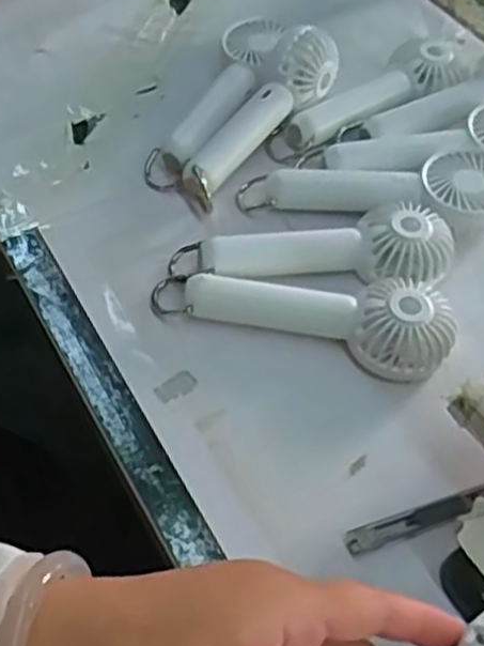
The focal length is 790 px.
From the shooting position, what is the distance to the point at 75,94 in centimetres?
56.5

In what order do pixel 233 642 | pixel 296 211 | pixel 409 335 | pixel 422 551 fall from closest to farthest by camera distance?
1. pixel 233 642
2. pixel 422 551
3. pixel 409 335
4. pixel 296 211

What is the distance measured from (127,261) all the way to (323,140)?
0.164 m

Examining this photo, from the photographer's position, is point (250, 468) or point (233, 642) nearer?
point (233, 642)

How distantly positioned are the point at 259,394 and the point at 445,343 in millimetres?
104

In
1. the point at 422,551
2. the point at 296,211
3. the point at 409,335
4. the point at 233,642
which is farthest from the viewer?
the point at 296,211

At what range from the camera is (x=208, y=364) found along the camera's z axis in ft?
1.449

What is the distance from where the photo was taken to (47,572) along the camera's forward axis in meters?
0.280

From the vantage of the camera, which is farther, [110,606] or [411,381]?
[411,381]

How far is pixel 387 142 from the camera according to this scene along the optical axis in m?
0.531

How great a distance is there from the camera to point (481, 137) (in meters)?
0.533

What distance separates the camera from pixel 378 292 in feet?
1.469

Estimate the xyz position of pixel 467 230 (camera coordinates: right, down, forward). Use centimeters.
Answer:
(13.6, -5.6, 49.7)

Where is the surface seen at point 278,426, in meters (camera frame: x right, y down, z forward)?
(0.019, 0.055, 0.425)

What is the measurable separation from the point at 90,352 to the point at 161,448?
73 mm

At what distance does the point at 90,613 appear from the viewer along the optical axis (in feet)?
0.856

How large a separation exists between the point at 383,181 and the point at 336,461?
18.7 centimetres

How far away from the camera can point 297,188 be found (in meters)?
0.507

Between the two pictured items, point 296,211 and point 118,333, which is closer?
point 118,333

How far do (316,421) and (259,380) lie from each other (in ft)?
0.126

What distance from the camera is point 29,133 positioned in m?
0.533

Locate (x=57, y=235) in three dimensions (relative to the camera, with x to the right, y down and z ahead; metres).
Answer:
(-0.115, -0.054, 0.486)

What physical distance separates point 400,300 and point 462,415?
7.9cm
